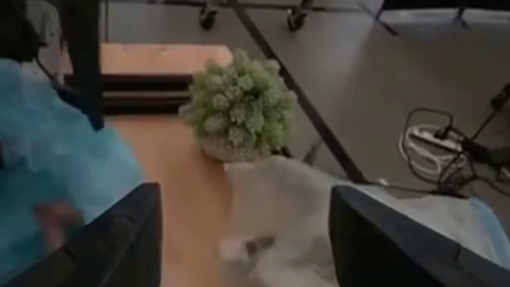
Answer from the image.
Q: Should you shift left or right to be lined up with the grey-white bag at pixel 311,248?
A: Right
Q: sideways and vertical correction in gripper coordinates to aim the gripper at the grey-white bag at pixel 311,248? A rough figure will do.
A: Right 102 mm, down 241 mm
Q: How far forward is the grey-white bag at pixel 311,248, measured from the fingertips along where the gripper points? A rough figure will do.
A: Approx. 323 mm
